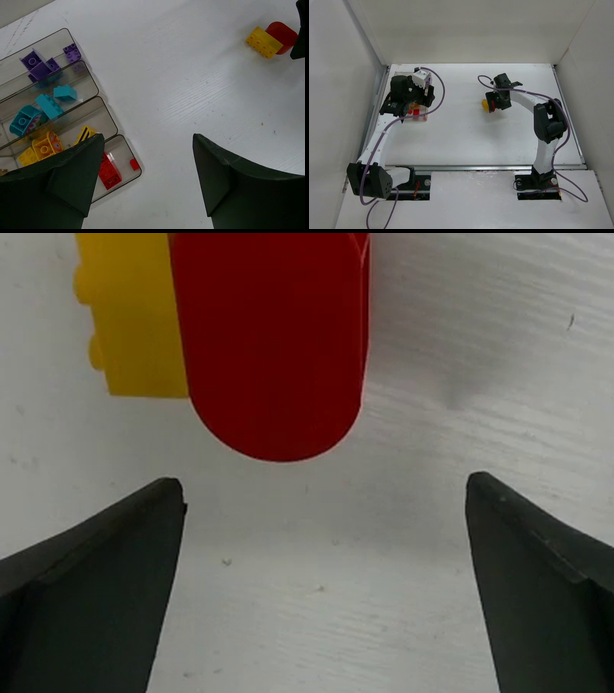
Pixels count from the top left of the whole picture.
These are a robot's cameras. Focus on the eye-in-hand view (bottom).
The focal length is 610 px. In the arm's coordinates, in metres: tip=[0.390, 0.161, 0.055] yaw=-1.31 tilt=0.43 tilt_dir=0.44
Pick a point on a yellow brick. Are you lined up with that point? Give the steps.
Yellow brick: pixel (127, 252)
Where the gripper would land: (335, 432)
Gap right in the image ≈ -0.035 m
Gap up in the image ≈ 0.059 m
Image right, in the arm's axes = (cos(yaw), sin(yaw)) = (cos(-1.31), sin(-1.31)) = (0.258, -0.966)
Image up, in the arm's axes = (-sin(yaw), cos(yaw)) = (0.966, 0.258)
Move = gap right · image right + gap up · image up = -0.035 · (0.258, -0.966) + 0.059 · (0.966, 0.258) = (0.048, 0.049) m
Target = tip + move = (0.390, 0.161) + (0.048, 0.049) = (0.438, 0.210) m
Distance to move = √(0.048² + 0.049²) = 0.069 m
Lined up (within 0.02 m)? 0.069 ≥ 0.02, so no
